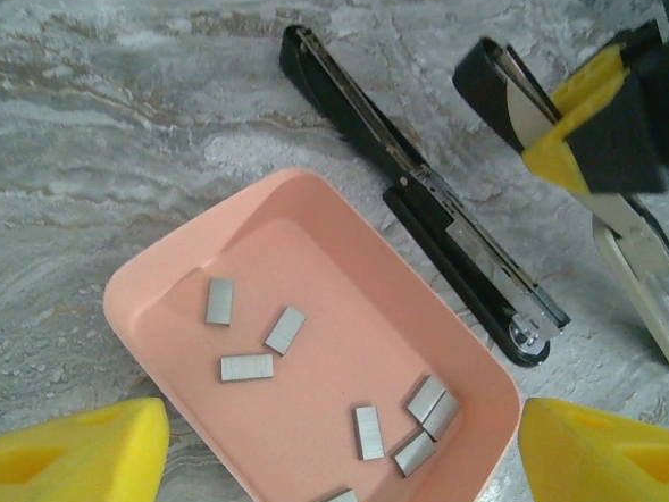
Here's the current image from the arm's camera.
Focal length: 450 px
Prompt: Which has more distance from the camera: the long black stapler @ (423,205) or point (546,228)?
Response: point (546,228)

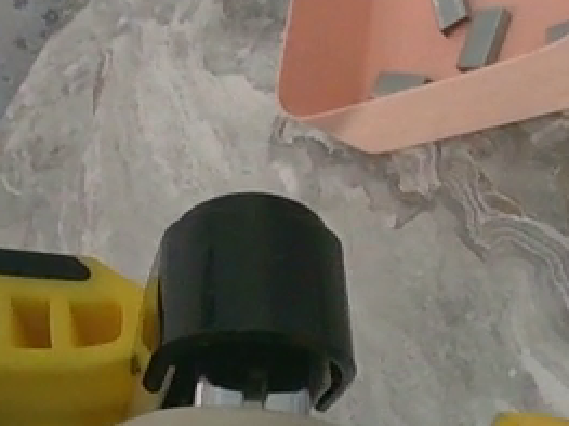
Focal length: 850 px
Prompt: Which has more distance from the camera: point (55,228) or the round black knob @ (249,297)?
Response: point (55,228)

